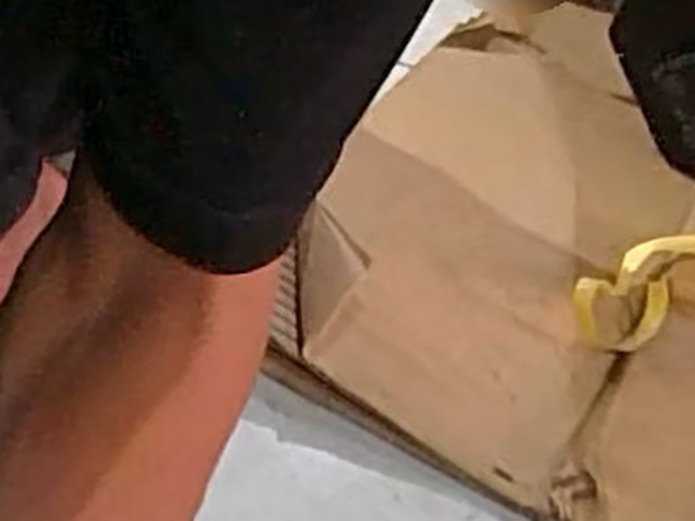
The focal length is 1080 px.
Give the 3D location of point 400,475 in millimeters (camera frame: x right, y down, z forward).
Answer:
(17, 85, 459)

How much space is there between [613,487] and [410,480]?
7.5 cm

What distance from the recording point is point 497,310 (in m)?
0.517

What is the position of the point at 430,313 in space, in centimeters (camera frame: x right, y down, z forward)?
(3.2, 2.2, 50.2)

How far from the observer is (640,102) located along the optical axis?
0.636 meters

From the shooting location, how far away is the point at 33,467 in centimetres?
25.6

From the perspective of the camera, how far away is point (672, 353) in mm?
524

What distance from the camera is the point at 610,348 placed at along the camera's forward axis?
1.733 ft

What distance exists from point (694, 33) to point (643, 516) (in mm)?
278

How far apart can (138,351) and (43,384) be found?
1.03 inches

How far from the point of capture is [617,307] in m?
0.551

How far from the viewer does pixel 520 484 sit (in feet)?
1.514

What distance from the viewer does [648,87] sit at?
63.0 cm

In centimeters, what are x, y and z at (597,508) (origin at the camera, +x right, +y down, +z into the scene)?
(8.9, 9.2, 45.5)

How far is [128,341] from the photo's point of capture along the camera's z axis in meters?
0.271
